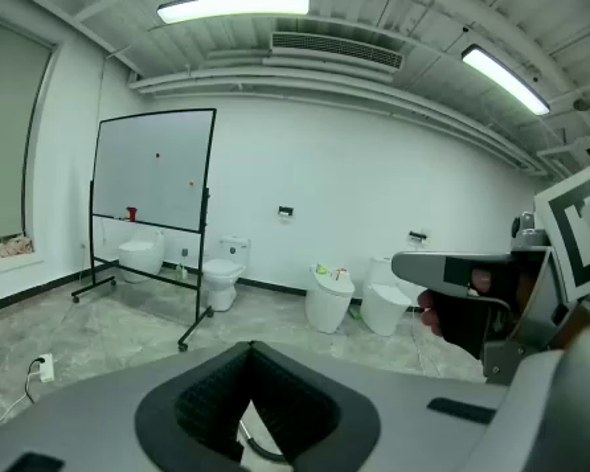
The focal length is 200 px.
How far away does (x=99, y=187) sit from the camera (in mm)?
1282

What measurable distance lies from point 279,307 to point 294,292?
19.79 inches

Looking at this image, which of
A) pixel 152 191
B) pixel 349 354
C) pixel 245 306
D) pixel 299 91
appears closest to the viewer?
pixel 152 191

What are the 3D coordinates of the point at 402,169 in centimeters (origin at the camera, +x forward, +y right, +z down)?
(259.9, 147.3, -88.5)

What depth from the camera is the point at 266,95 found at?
2.33 m

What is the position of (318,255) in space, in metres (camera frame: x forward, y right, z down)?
(2.682, 0.310, 0.261)

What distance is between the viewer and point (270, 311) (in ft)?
6.87

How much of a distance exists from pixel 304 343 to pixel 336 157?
218.5cm

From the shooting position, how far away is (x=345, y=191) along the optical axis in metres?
2.60

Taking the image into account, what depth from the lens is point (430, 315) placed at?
0.528 feet

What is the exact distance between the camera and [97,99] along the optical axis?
4.503 feet

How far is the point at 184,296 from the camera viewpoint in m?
1.92

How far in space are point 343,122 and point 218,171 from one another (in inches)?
69.74

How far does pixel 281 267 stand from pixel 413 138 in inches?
100.99

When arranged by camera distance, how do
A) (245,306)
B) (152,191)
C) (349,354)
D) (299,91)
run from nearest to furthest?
1. (152,191)
2. (349,354)
3. (245,306)
4. (299,91)

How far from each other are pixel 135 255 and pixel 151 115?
153.6 cm

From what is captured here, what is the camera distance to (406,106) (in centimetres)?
215.1

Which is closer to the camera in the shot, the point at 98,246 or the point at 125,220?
the point at 125,220

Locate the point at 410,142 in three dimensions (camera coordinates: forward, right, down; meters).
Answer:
(2.555, 1.627, -1.277)

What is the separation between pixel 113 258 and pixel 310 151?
3113mm

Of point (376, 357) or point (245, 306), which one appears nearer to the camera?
point (376, 357)

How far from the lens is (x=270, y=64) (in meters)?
1.85
